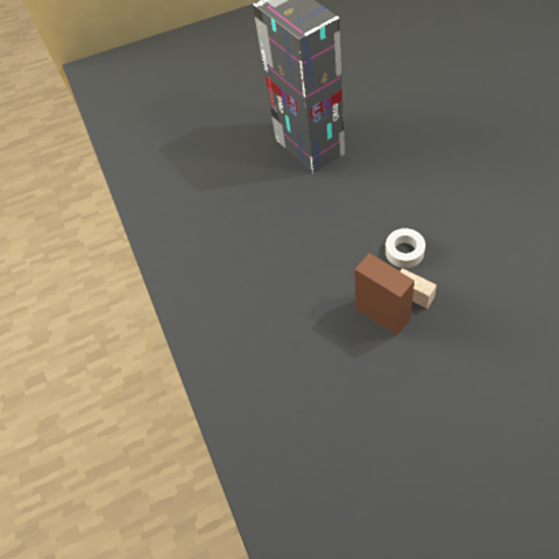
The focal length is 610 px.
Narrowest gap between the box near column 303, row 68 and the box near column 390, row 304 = 23 centimeters
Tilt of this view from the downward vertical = 34°
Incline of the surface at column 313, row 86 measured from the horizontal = 90°
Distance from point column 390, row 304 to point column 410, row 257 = 12 centimeters
